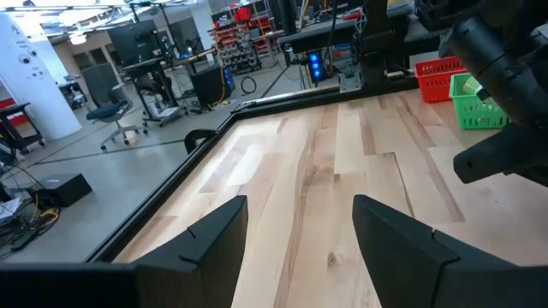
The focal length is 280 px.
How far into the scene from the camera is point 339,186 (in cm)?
36.5

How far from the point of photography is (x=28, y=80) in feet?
14.771

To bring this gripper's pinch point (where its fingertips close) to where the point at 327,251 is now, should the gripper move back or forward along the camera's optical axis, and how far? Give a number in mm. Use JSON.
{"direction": "forward", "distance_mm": 163}

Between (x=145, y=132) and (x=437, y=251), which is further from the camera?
(x=145, y=132)

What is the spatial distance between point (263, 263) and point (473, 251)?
241 mm

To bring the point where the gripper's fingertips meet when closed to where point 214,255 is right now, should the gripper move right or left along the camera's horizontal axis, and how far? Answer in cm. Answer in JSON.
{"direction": "left", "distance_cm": 2.5}

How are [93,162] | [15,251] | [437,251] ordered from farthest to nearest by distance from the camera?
[93,162] > [15,251] > [437,251]

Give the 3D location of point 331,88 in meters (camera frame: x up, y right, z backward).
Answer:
(0.174, 0.141, -0.707)

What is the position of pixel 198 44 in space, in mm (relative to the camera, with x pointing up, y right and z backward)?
(1832, -1270, -4486)

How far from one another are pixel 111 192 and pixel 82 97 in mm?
3362

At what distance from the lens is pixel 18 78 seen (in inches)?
175.46

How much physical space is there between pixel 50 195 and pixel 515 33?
3.448 m

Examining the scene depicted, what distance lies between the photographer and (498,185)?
294mm

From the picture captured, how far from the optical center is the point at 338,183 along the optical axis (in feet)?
1.227

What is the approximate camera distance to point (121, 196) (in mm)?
2517

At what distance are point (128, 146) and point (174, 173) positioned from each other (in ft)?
12.610

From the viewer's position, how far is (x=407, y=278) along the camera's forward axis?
0.070m

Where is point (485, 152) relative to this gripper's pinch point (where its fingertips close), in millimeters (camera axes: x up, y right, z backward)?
(22, 159, -112)

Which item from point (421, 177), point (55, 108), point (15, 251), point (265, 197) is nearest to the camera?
point (421, 177)

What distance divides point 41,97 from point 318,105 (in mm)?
5740

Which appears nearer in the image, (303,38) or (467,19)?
(467,19)

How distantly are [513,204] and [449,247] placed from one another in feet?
0.909

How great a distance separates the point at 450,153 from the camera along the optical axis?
1.203 feet

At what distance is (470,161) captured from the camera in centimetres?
23.5

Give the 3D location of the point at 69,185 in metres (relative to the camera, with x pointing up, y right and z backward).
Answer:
(-0.281, -2.039, -2.709)

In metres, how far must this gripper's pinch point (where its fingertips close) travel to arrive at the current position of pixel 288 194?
0.273

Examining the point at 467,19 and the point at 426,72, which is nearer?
the point at 467,19
